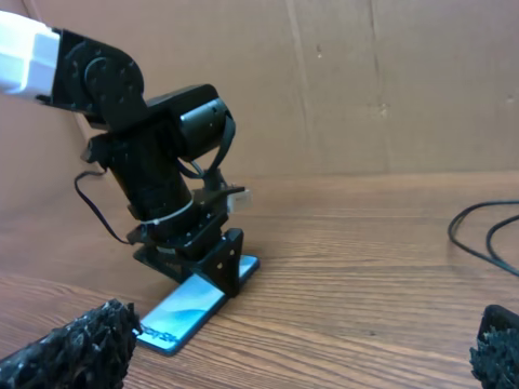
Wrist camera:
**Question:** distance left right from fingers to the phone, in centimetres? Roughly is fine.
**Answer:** Left 15 centimetres.

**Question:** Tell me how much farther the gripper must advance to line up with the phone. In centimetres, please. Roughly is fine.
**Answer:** Roughly 22 centimetres.

